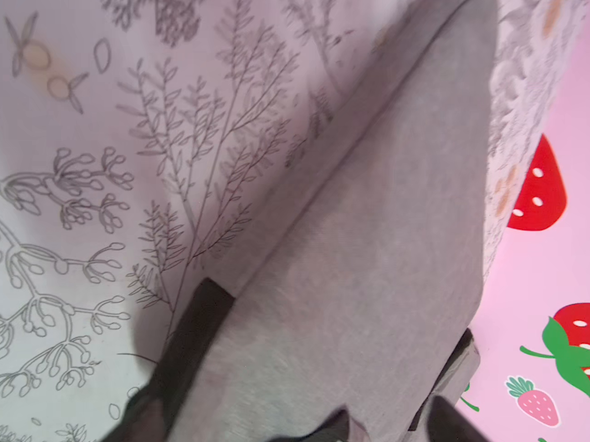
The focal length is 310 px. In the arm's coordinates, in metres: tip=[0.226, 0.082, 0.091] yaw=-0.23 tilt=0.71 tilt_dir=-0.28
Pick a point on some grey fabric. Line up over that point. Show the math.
Grey fabric: at (356, 306)
Where the gripper would land: (186, 276)
Gap right in the image ≈ 0.080 m
Gap up in the image ≈ -0.036 m
Image right, in the arm's axes = (cos(yaw), sin(yaw)) = (cos(-0.23), sin(-0.23)) = (0.974, -0.228)
Image up, in the arm's axes = (-sin(yaw), cos(yaw)) = (0.228, 0.974)
Move = gap right × image right + gap up × image up = 0.080 × (0.974, -0.228) + (-0.036) × (0.228, 0.974) = (0.070, -0.053) m
Goal = tip + move = (0.226, 0.082) + (0.070, -0.053) = (0.296, 0.029) m
Length of the move = √(0.070² + (-0.053)²) = 0.088 m
Lined up already (within 0.02 m)? 0.088 ≥ 0.02, so no
